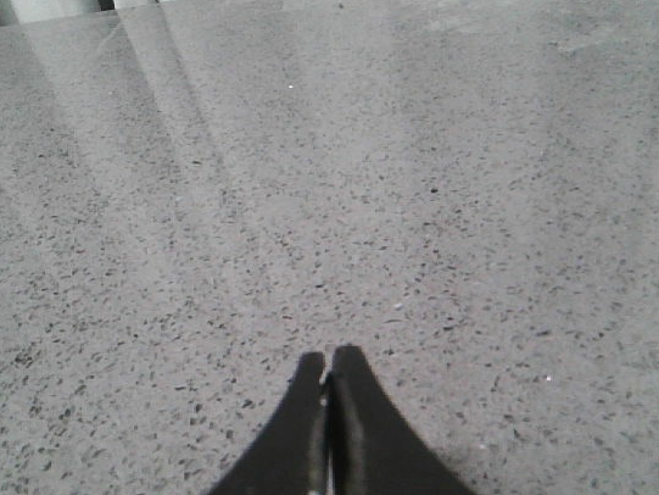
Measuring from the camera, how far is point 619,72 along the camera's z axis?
0.321 meters

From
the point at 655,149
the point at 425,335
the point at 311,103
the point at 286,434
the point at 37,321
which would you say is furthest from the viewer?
the point at 311,103

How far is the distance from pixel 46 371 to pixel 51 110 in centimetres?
25.3

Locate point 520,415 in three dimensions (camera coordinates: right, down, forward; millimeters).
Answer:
(51, 45, 163)

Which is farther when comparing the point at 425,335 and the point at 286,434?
the point at 425,335

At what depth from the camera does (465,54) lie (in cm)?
37.6

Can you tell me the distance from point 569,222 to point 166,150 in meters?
0.209

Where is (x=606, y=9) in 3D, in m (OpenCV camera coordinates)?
(0.186, -0.160, 0.402)

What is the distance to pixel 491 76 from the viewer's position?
343 mm

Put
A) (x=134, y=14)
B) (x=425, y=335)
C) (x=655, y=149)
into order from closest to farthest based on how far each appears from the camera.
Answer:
1. (x=425, y=335)
2. (x=655, y=149)
3. (x=134, y=14)

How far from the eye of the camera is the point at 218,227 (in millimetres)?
257

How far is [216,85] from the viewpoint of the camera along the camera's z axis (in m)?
0.393

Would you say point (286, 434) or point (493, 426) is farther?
point (493, 426)

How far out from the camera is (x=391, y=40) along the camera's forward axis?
0.417 meters

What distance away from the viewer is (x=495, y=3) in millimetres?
449

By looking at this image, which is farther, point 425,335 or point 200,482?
point 425,335

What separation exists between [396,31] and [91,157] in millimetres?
231

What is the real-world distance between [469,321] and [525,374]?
0.085 feet

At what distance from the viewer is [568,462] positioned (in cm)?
15.1

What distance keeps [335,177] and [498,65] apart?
0.146 m

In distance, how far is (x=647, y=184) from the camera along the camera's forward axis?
9.32 inches

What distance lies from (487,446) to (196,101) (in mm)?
290

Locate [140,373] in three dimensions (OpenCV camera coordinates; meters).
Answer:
(-0.061, 0.041, 0.195)
